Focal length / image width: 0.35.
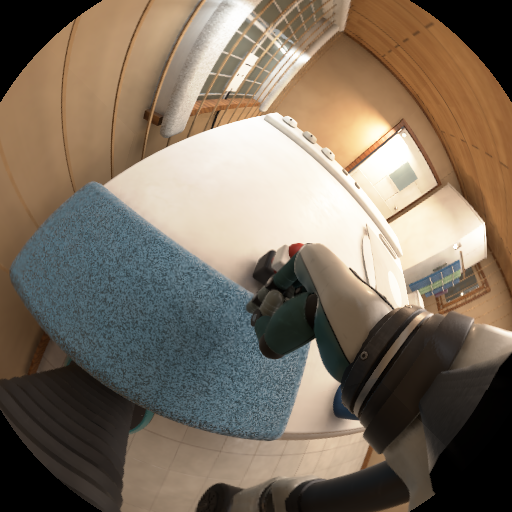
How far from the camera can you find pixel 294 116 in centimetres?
206.9

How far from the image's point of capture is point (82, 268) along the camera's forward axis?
14.1 centimetres

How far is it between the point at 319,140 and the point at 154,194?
2782 mm

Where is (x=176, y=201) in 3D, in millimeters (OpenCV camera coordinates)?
(-157, -108, 321)

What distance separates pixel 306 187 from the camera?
65.8 centimetres

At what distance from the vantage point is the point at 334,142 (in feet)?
7.089

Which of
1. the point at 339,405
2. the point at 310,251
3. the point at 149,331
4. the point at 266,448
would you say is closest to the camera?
the point at 310,251

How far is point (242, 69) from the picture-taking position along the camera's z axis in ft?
2.563

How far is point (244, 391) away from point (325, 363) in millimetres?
170

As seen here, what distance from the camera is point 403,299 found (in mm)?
784

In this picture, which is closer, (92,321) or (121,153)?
(92,321)

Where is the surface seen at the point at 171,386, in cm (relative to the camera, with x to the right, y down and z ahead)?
(-9.3, 14.3, 14.5)

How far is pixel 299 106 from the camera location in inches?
75.75

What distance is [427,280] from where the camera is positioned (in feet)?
5.082

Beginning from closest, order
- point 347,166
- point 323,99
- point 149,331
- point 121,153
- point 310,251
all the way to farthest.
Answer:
point 310,251 < point 149,331 < point 121,153 < point 323,99 < point 347,166

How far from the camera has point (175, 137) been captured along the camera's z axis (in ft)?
3.118

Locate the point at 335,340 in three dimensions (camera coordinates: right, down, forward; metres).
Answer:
(0.034, 0.036, 0.066)

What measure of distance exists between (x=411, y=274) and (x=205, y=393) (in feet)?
9.318

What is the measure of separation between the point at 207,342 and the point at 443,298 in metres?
3.651

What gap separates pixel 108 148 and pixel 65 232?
0.699 metres

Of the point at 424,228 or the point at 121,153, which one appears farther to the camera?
the point at 424,228

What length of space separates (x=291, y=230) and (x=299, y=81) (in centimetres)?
268.9

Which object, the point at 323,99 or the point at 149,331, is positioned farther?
the point at 323,99
